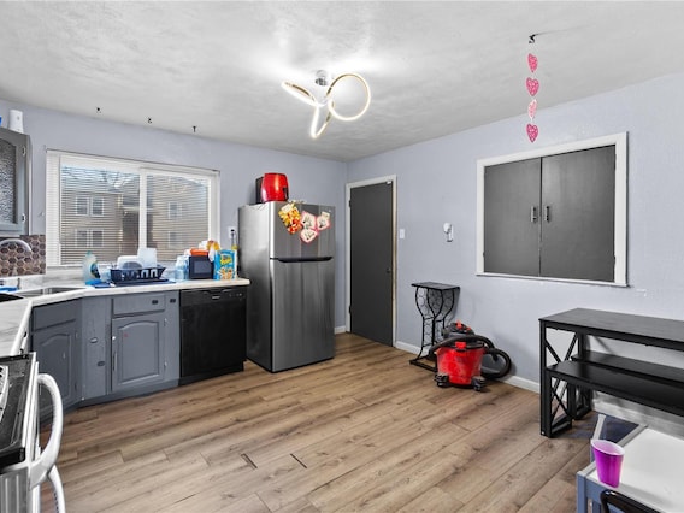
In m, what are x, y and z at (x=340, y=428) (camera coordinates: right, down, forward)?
(-0.01, 1.18, 2.52)

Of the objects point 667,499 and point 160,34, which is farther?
point 160,34

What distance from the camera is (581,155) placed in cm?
292

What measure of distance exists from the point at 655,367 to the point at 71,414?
4058 mm

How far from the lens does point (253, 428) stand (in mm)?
2508

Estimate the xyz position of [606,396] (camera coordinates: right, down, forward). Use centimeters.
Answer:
(197, 105, 279)

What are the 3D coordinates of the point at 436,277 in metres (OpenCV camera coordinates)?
(1.02, 0.23, 4.00)

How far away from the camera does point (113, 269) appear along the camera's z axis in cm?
312

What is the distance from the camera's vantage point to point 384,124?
3.50 metres

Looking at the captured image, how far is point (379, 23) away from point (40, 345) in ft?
9.27

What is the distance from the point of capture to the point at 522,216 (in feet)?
10.8

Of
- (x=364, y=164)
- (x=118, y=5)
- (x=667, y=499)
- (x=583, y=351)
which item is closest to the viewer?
(x=667, y=499)

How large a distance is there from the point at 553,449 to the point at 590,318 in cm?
90

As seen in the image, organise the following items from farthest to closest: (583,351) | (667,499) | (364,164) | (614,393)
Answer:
(364,164) → (583,351) → (614,393) → (667,499)

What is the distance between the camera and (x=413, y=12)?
5.89 feet

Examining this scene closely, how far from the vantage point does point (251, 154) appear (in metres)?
4.28

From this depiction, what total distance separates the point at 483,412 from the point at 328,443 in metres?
1.23

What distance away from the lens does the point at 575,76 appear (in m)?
2.51

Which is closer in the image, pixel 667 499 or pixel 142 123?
pixel 667 499

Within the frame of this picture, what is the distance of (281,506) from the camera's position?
177cm

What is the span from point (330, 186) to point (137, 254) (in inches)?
99.1

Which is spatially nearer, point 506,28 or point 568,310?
point 506,28

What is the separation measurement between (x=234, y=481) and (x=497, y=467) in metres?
1.46
